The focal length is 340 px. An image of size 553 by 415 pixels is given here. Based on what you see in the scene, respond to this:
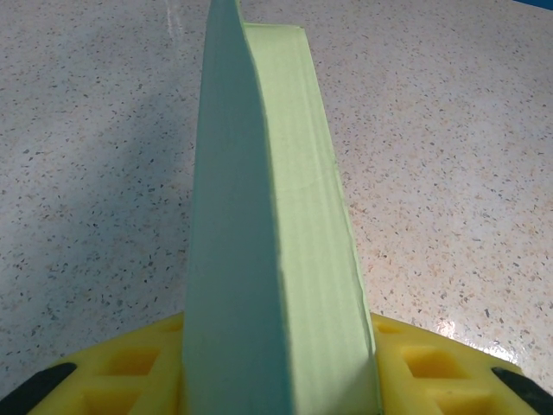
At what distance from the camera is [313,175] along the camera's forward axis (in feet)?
0.290

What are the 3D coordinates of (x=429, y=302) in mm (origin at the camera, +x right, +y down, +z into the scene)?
(99, 61, 216)

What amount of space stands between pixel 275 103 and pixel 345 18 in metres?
0.372

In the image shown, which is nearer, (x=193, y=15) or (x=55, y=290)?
(x=55, y=290)

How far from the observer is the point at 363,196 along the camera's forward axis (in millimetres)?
259

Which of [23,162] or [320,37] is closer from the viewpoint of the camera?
[23,162]

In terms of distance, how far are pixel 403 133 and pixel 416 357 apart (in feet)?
0.869

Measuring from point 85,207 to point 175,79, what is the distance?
0.150 m

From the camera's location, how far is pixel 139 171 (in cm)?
25.5

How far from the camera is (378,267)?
227 mm

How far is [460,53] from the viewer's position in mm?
382

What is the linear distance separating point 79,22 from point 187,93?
165 mm

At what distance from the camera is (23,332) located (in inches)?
7.40

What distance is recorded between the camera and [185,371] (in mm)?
62

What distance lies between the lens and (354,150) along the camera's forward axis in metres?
0.285

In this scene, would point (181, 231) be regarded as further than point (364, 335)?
Yes

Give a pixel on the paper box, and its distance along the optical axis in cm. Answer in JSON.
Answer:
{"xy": [276, 251], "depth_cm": 7.2}

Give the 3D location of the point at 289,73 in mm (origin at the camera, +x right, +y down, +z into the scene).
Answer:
(4, -42, 107)
